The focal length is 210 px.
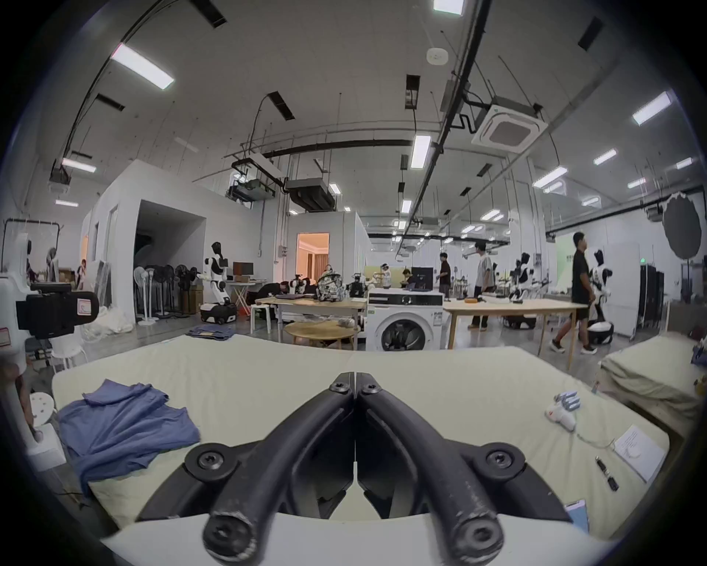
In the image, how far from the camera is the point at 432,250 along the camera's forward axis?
26.499 feet

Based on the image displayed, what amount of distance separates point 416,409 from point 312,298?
1592 mm

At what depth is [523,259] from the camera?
10.993 ft

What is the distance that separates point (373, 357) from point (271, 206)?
6.504 meters

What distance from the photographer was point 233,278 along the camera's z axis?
5.052m

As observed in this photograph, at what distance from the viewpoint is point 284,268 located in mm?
6836

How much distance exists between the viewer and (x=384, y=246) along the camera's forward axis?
27.410 feet

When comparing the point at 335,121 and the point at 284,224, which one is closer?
the point at 335,121

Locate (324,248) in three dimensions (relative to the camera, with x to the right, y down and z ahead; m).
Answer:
(-0.938, -1.133, 6.805)

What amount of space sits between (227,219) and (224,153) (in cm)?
278.3

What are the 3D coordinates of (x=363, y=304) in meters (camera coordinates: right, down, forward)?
(0.087, 0.171, 1.698)

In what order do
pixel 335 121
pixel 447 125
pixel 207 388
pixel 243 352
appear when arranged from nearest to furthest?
pixel 207 388
pixel 243 352
pixel 447 125
pixel 335 121

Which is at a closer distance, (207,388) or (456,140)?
(207,388)

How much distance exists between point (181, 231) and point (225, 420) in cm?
619.7

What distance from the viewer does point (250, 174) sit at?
5.172 metres

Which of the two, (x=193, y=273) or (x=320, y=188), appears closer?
(x=193, y=273)

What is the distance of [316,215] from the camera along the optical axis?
672.3 centimetres

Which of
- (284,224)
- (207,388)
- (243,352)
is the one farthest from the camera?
(284,224)

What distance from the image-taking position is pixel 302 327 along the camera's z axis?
2085 mm

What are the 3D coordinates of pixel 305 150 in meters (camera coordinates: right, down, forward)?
(-1.023, -2.840, 3.820)

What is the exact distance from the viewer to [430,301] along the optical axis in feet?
4.967

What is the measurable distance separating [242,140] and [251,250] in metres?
3.625

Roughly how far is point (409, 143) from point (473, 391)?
4348mm
